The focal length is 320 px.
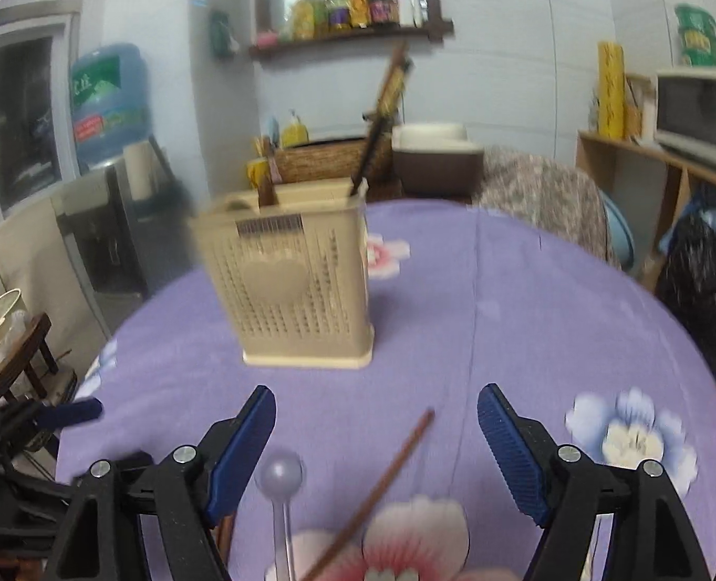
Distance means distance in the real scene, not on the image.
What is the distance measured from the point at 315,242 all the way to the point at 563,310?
29.3cm

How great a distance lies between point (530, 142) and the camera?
1.019 meters

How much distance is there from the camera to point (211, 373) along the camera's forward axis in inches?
11.95

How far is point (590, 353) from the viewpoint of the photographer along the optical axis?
0.862 ft

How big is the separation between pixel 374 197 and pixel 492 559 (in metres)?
0.800

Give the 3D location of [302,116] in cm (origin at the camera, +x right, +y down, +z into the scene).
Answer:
(-22.8, -69.8, 115.2)

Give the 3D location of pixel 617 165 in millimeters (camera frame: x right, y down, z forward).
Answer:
(1028, -521, 912)

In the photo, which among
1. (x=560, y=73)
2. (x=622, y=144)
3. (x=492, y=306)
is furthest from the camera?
(x=560, y=73)

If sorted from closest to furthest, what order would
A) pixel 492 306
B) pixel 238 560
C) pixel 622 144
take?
pixel 238 560 < pixel 492 306 < pixel 622 144

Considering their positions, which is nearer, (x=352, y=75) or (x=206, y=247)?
(x=206, y=247)

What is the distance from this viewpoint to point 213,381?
294 millimetres

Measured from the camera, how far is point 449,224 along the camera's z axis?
21.69 inches

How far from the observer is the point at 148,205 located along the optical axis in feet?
2.563

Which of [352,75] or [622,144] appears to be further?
[352,75]

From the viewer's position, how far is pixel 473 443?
0.212 m

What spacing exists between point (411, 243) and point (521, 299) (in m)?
0.214

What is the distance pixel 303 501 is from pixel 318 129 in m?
1.266

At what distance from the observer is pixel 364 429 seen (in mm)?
237

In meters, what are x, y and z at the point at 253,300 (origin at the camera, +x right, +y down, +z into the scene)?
(-0.091, 0.008, 0.270)

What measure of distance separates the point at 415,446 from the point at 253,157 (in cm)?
125.5

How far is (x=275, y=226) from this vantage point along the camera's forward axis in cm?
22.8

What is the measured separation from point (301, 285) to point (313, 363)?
89mm

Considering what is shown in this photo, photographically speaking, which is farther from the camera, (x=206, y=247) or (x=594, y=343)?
(x=594, y=343)
